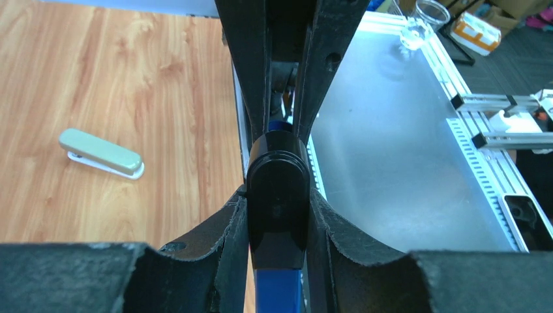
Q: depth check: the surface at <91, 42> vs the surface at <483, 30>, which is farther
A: surface at <483, 30>
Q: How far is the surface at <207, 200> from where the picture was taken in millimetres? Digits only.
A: 421
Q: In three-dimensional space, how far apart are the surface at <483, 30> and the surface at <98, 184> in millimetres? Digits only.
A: 3070
